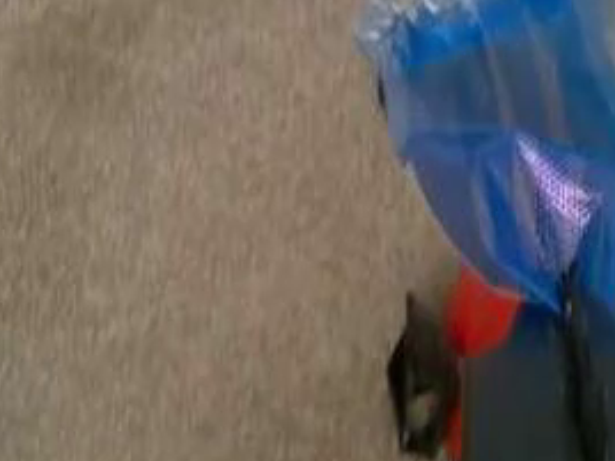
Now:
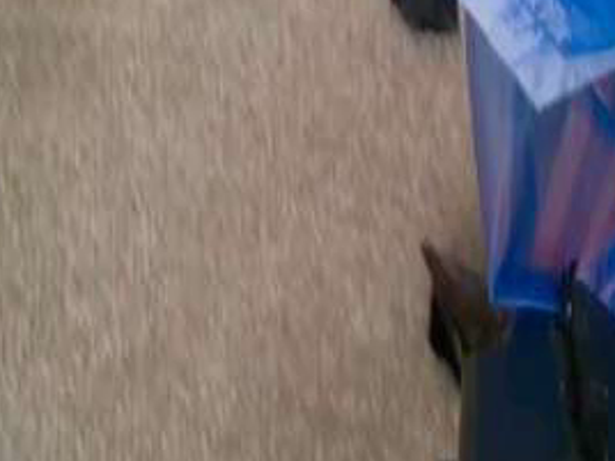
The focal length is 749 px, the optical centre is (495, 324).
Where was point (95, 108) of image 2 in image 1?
[126, 133]
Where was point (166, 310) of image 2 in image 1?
[166, 309]
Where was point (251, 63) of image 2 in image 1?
[259, 123]
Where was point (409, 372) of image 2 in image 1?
[361, 401]
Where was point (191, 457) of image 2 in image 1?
[173, 433]
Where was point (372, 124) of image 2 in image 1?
[353, 194]
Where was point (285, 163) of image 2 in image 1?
[278, 211]
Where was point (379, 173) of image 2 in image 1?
[354, 234]
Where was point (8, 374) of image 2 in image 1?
[28, 335]
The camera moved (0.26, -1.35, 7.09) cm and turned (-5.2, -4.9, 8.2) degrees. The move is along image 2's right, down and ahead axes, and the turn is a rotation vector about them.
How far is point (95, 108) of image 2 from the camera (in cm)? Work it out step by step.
Match in image 1: (126, 133)
Lens distortion: small, but non-square pixels can throw off triangulation
Depth ≈ 30.7 cm
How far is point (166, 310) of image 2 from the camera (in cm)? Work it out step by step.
Match in image 1: (166, 309)
Lens distortion: small
Without the rotation = (166, 309) rotated by (5.2, 4.9, -8.2) degrees = (235, 284)
Shift in x = 235 − 166 = 69 px
Pixels from centre = 235 − 495 = -260 px
Depth = (focal length × move right − pixels from centre × move ahead) / shift = (749 × 0.26 − (-260) × 7.09) / 69 = (194.74 − (-1843.4)) / 69 = 2038.14 / 69 = 29.5 cm
